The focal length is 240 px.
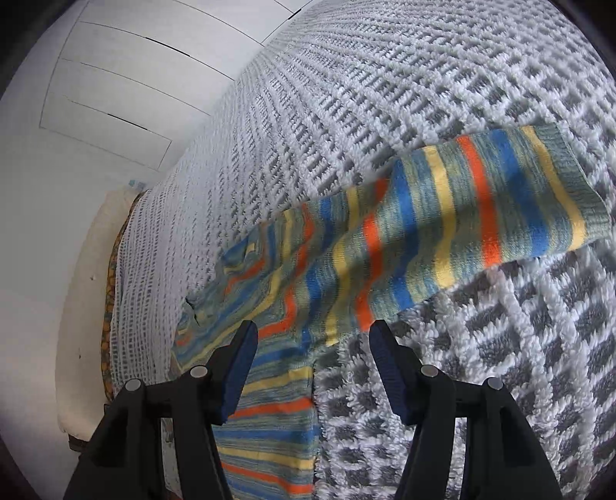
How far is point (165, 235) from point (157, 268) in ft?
0.452

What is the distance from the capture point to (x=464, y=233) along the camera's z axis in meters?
0.117

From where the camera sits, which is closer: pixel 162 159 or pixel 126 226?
pixel 126 226

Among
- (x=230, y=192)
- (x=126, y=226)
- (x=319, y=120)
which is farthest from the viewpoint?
(x=126, y=226)

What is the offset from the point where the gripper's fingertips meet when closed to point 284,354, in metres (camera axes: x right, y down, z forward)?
(-0.025, 0.042, 0.067)

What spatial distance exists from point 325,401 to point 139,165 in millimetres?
2592

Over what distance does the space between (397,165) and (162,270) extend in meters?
0.812

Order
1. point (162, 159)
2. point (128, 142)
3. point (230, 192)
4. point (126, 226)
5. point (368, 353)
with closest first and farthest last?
point (368, 353) < point (230, 192) < point (126, 226) < point (128, 142) < point (162, 159)

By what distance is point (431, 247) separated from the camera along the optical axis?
0.131 m

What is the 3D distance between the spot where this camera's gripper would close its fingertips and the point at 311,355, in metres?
0.059

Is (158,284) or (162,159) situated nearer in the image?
(158,284)

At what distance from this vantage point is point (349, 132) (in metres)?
0.208

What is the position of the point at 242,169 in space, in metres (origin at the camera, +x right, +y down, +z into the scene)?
(-0.125, -0.172, 0.392)

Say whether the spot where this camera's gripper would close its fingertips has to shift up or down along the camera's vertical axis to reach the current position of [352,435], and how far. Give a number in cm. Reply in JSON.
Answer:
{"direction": "down", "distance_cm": 8.0}

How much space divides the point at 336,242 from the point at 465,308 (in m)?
0.108

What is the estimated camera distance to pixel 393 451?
0.105 m

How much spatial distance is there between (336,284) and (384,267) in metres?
0.041

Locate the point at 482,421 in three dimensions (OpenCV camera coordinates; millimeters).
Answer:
(54, 50, 48)

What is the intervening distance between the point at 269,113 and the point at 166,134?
197.3 centimetres

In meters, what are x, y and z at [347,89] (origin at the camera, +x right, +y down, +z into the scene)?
(0.044, -0.216, 0.231)

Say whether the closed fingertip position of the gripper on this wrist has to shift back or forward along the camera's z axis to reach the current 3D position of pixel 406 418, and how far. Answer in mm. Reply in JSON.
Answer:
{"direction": "back", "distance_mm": 67}

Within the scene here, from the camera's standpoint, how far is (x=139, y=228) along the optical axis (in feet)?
3.256

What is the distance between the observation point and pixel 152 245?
0.914m

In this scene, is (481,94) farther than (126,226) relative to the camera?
No

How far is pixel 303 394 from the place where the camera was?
167mm

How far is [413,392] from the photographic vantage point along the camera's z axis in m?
0.067

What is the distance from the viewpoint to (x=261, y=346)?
0.221 m
